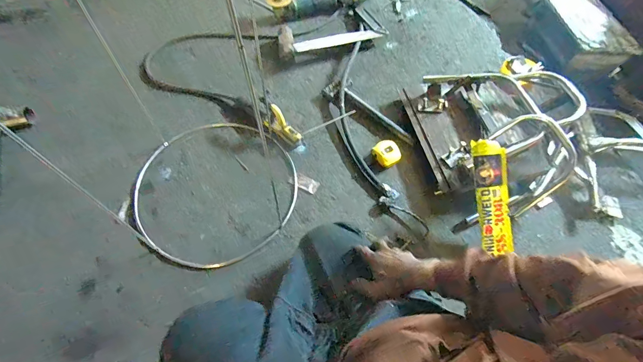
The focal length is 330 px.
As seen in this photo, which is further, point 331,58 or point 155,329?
point 331,58

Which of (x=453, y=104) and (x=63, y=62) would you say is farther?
(x=63, y=62)

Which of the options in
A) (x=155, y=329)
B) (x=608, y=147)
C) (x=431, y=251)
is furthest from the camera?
(x=608, y=147)

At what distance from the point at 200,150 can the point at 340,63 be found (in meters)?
0.543

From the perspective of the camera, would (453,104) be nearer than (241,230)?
No

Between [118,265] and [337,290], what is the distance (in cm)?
54.2

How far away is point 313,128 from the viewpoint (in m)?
0.998

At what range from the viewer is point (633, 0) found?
3.994 ft

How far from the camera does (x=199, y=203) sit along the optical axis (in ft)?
2.825

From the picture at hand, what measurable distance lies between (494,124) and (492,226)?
0.306 metres

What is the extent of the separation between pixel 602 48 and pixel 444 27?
494mm

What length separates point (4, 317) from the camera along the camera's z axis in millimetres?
712

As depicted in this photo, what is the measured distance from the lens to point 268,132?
3.138 ft

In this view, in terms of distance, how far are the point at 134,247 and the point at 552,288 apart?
81.3cm

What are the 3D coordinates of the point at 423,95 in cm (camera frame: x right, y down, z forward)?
(30.4, -25.3, 99.2)

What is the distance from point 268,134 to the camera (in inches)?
37.62

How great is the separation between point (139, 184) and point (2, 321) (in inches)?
15.21

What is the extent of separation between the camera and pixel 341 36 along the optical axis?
114.1 cm

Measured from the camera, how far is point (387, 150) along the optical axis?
3.038 ft

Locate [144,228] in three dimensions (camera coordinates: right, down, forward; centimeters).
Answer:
(-42.7, 11.5, 80.7)

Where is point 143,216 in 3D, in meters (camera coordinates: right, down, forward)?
(-0.439, 0.088, 0.823)

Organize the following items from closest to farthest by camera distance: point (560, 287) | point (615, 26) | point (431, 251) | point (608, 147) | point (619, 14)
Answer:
point (560, 287), point (431, 251), point (608, 147), point (615, 26), point (619, 14)

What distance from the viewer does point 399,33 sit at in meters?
1.218
